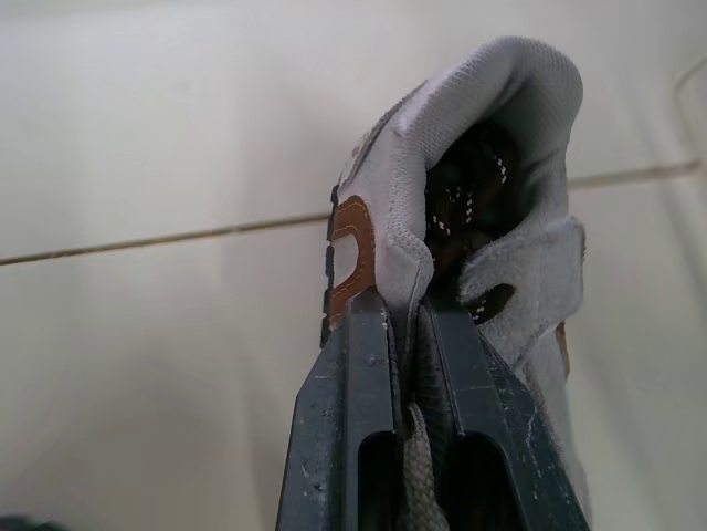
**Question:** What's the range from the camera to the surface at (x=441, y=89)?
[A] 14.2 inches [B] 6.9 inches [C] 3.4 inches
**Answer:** [C]

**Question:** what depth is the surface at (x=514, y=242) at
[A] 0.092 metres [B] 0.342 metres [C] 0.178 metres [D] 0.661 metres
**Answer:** [A]

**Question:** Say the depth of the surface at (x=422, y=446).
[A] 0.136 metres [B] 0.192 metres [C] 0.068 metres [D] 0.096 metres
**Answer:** [C]

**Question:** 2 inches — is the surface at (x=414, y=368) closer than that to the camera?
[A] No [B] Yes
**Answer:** [A]

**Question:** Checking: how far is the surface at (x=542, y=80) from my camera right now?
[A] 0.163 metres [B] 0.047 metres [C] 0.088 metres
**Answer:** [C]

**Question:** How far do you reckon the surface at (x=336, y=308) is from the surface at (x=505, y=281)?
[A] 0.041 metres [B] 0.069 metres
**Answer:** [A]

